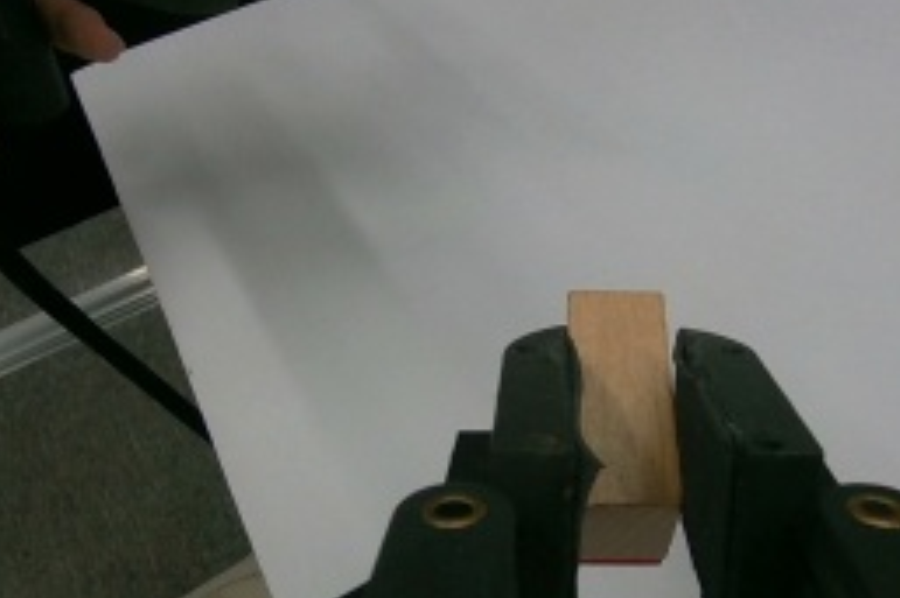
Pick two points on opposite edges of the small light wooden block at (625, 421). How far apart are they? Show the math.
True size ≈ 3.4 cm
Opposite edges: (617, 292), (634, 561)
Size in pixels = √((634 − 617)² + (561 − 292)²) = 270 px
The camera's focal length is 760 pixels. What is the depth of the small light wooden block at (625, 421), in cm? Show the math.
Distance = focal length × true size / size in pixels = 760 × 3.4 / 270 = 9.6 cm
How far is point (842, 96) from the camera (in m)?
0.272
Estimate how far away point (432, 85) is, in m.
0.304
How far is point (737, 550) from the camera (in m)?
0.072
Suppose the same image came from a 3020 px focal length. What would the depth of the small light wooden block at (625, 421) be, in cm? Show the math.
Distance = focal length × true size / size in pixels = 3020 × 3.4 / 270 = 38.0 cm
